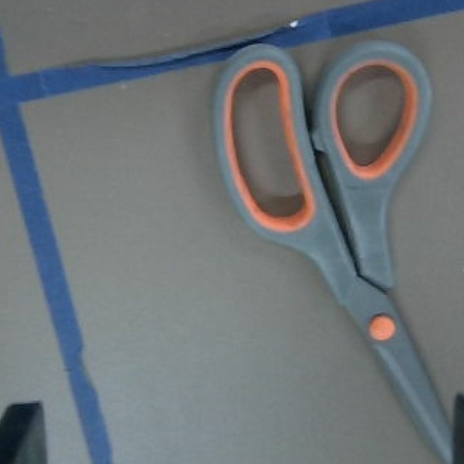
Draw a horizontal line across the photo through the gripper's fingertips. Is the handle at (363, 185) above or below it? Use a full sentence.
The handle at (363, 185) appears above the gripper's fingertips in the photo.
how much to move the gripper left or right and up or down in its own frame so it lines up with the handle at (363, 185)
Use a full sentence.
The sideways and vertical offset from the gripper's axis to the handle at (363, 185) is 5.0 cm right and 4.2 cm up.
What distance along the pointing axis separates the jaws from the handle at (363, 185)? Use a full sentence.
The approach depth from the fingertips to the handle at (363, 185) is about 9.4 cm.
